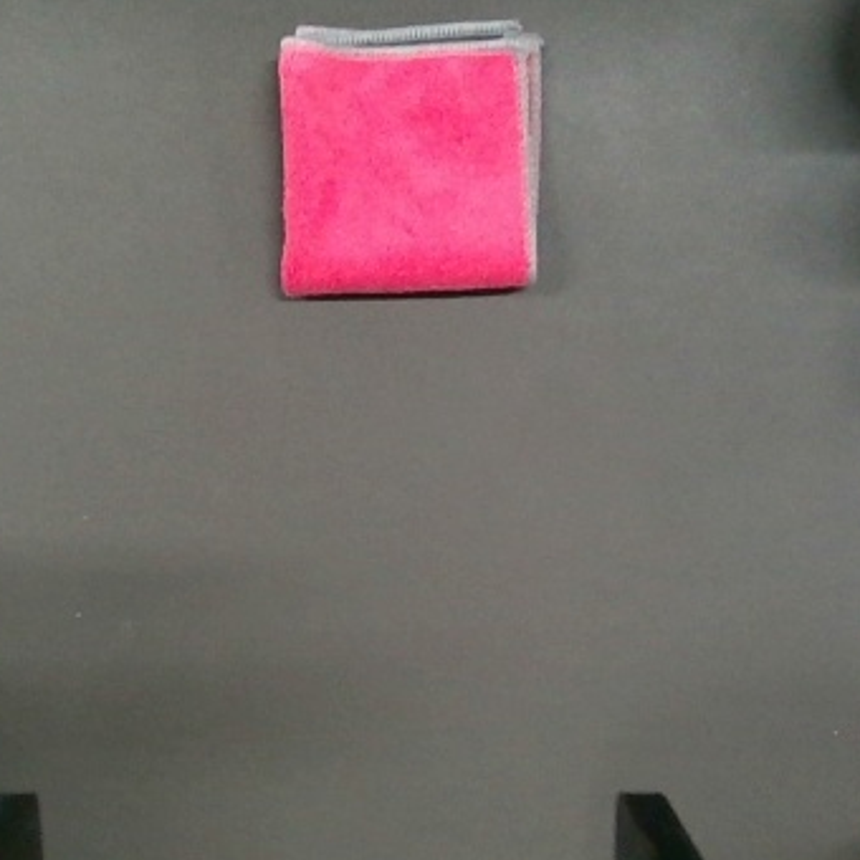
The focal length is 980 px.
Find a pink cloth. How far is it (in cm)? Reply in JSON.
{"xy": [408, 142], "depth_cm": 45.7}
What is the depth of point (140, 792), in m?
0.537
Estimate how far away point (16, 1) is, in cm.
46.6
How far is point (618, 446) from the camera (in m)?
0.496
